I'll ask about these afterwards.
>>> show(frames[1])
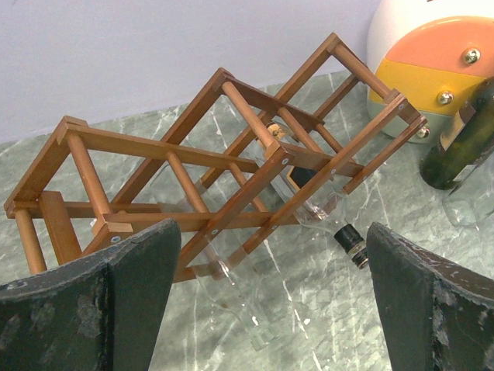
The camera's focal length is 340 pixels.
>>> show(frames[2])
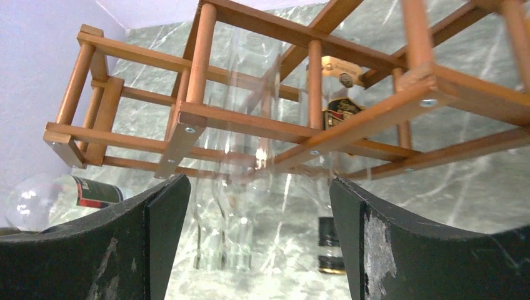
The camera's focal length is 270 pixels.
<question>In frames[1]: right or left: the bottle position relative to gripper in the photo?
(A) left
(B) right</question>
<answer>B</answer>
